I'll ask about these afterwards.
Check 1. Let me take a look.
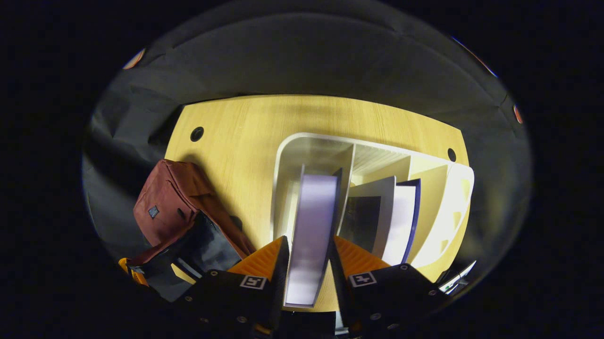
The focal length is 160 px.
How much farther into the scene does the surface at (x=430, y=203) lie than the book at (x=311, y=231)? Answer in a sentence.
It's 59 mm farther away.
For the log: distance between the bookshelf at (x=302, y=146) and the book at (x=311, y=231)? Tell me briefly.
Straight line: 117 mm.
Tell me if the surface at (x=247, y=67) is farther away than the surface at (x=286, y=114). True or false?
false
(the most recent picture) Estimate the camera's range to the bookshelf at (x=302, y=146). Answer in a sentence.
I'd estimate 191 mm.
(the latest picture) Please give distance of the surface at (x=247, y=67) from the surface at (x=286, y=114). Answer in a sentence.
My estimate is 183 mm.
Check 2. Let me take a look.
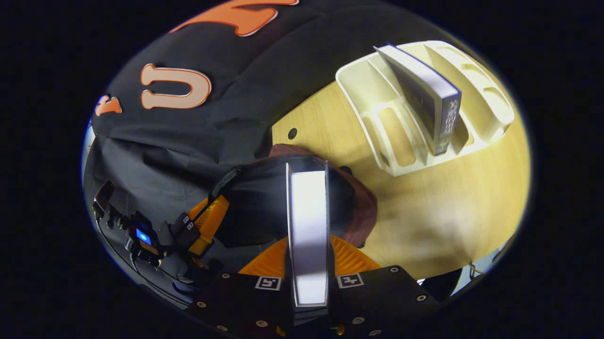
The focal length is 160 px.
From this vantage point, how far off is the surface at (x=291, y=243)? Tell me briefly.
122 mm.
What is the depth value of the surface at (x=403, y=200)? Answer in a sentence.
I'd say 290 mm.
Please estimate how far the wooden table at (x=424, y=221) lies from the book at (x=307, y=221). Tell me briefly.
Close to 298 mm.
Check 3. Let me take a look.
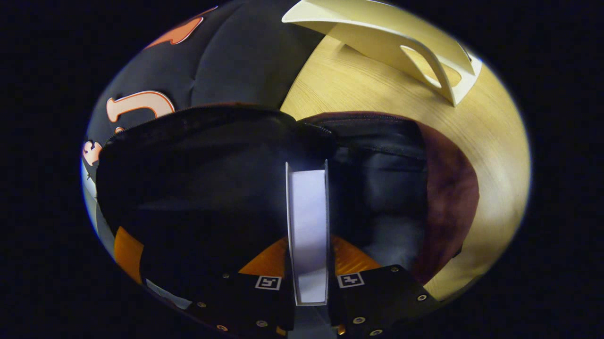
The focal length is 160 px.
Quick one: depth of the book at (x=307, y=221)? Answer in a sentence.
Its depth is about 127 mm.
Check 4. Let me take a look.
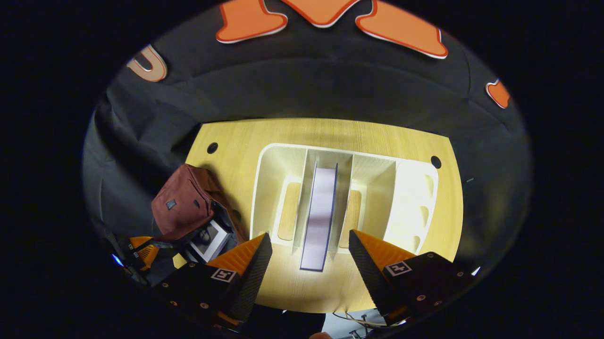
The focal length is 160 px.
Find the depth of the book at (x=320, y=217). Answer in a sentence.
I'd say 175 mm.
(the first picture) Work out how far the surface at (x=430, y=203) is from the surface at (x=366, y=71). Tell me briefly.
About 292 mm.
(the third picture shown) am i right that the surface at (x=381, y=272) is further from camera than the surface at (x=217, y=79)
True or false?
false
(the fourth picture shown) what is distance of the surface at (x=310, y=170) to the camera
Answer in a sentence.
The surface at (x=310, y=170) sits about 317 mm away.
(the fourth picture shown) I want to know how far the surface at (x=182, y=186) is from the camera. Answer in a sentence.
The camera is 358 mm from the surface at (x=182, y=186).
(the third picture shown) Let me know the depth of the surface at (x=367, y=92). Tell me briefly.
Roughly 221 mm from the viewpoint.
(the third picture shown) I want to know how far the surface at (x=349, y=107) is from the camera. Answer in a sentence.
It's 259 mm away.
